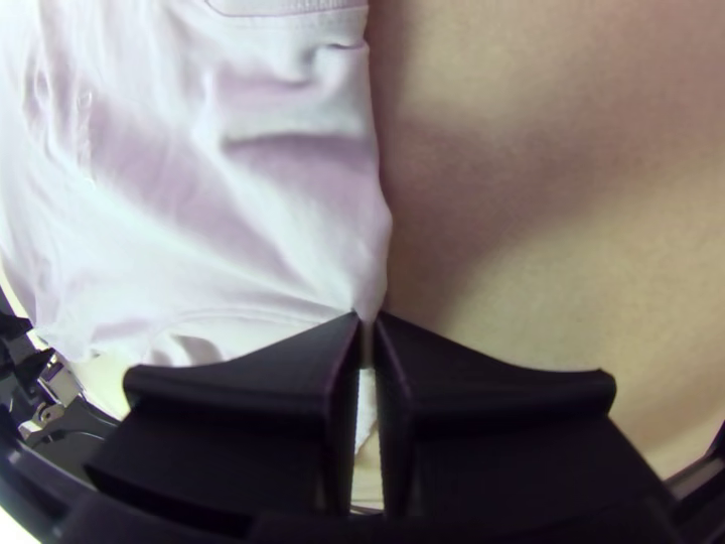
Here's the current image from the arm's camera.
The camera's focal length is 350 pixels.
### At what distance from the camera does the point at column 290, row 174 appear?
Approx. 0.103m.

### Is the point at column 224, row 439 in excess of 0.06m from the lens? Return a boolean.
False

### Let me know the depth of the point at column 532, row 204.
Approx. 0.099m.

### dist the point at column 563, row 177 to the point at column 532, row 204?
Approx. 0.013m.

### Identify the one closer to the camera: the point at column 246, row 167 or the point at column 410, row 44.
The point at column 410, row 44.

